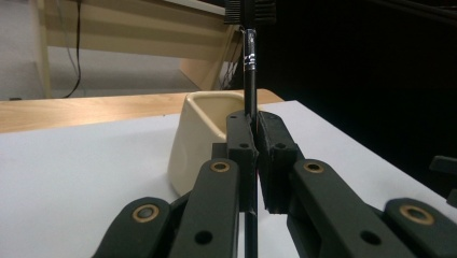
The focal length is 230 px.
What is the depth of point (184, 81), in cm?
218.8
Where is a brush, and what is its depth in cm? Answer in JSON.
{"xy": [248, 81], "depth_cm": 12.0}
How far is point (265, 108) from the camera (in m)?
0.538
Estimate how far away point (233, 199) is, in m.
0.061
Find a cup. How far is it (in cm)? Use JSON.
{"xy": [202, 135], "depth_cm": 20.3}
